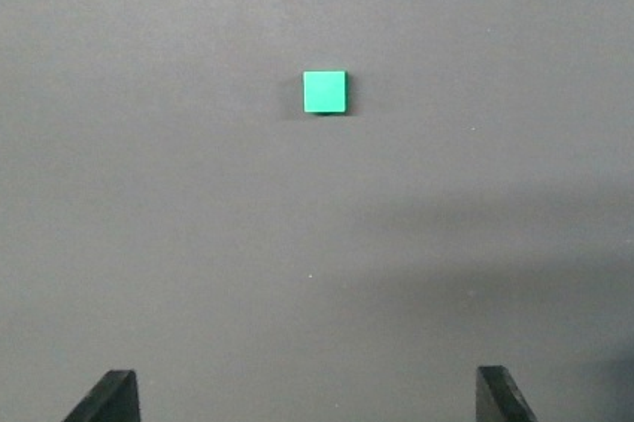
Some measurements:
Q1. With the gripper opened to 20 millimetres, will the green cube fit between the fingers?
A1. No

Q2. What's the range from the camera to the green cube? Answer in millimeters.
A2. Roughly 512 millimetres.

